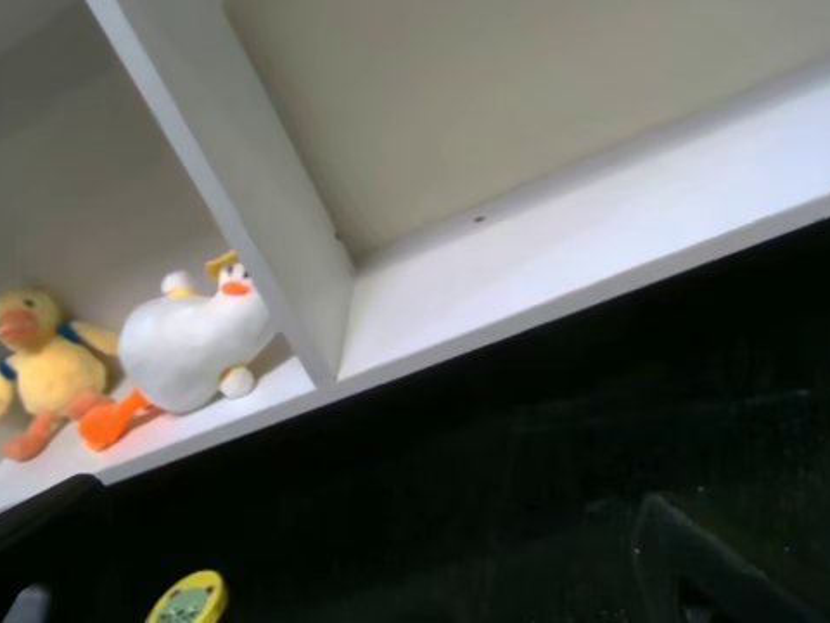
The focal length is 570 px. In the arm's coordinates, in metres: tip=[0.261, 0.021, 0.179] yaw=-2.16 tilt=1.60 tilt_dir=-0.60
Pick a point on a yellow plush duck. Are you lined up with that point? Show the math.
Yellow plush duck: pixel (54, 369)
Spot straight below the gripper: below the image
Error right in the image ≈ -0.308 m
Error up in the image ≈ 0.299 m
Image right, in the arm's axes = (cos(yaw), sin(yaw)) = (cos(-2.16), sin(-2.16)) = (-0.556, -0.831)
Image up, in the arm's axes = (-sin(yaw), cos(yaw)) = (0.831, -0.556)
Move = error right × image right + error up × image up = -0.308 × (-0.556, -0.831) + 0.299 × (0.831, -0.556) = (0.420, 0.090) m
Goal = tip + move = (0.261, 0.021) + (0.420, 0.090) = (0.681, 0.111) m
Length of the move = √(0.420² + 0.090²) = 0.430 m
Lined up (within 0.02 m)? 0.430 ≥ 0.02, so no
